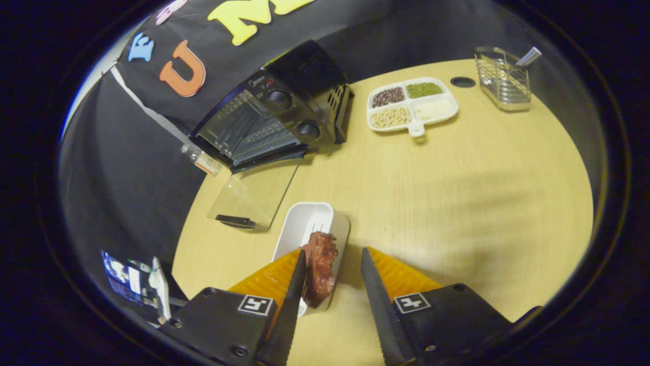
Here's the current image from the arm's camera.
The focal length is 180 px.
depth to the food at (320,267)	5 inches.
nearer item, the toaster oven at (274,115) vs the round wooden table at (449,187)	The round wooden table.
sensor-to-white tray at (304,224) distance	9 inches.
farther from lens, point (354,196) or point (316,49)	Point (316,49).
